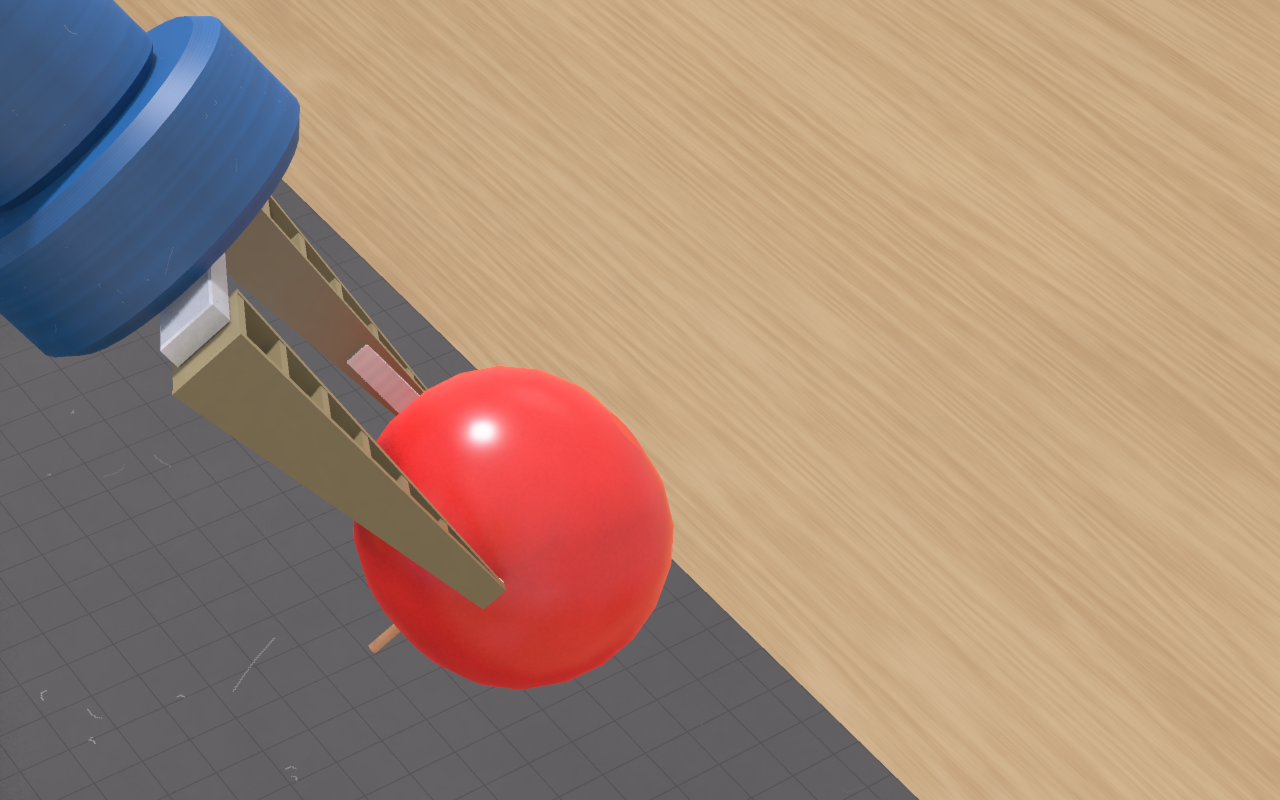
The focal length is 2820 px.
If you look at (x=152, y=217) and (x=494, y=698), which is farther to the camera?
(x=494, y=698)

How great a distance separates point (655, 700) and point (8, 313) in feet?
1.071

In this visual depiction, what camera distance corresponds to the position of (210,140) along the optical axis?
0.587m

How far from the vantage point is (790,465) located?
7.769 feet

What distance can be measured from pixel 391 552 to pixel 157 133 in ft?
0.379

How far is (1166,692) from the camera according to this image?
2.190 m

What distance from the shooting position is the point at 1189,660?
2218 millimetres

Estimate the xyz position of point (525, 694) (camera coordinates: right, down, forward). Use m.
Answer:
(-0.036, 0.092, 0.876)

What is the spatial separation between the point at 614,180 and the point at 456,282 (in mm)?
219

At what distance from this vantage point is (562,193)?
2644 millimetres

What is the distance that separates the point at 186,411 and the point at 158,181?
15.54 inches

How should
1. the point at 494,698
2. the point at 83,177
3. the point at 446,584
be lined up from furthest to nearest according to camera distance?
the point at 494,698, the point at 446,584, the point at 83,177

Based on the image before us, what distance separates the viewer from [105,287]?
1.926 feet

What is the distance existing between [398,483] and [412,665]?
0.289 metres

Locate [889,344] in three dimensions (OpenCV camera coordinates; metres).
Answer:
(0.221, -0.049, 2.499)

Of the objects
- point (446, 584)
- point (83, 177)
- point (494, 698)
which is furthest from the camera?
point (494, 698)

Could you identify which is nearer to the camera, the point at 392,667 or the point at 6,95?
the point at 6,95

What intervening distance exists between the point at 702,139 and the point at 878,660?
707 mm

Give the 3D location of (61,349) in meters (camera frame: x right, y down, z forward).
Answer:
(-0.124, -0.011, 0.604)

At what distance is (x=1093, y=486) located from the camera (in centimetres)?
236.9

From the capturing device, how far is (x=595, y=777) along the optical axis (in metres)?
0.851

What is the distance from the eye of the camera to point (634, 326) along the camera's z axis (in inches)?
98.36
